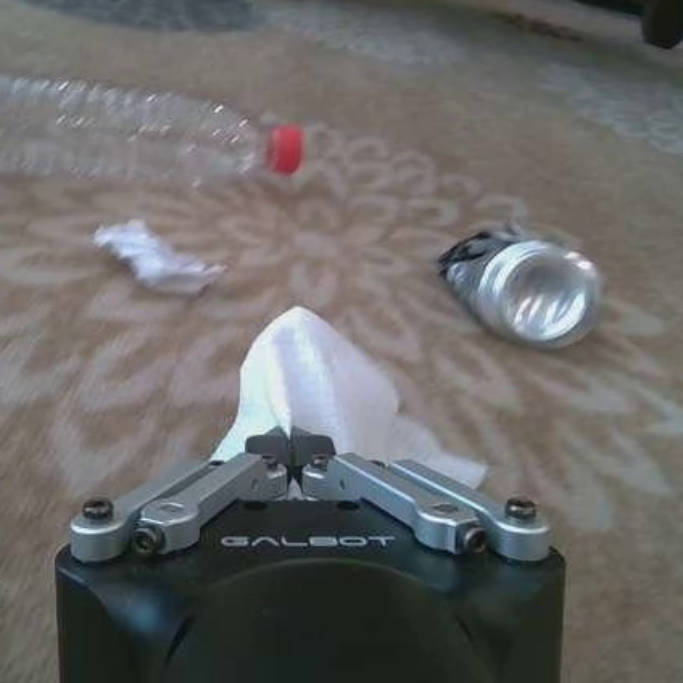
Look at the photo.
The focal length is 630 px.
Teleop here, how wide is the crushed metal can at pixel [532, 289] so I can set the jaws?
0.057 m

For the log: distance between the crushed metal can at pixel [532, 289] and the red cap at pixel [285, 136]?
0.180 m

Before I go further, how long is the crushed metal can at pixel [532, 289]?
0.095 m

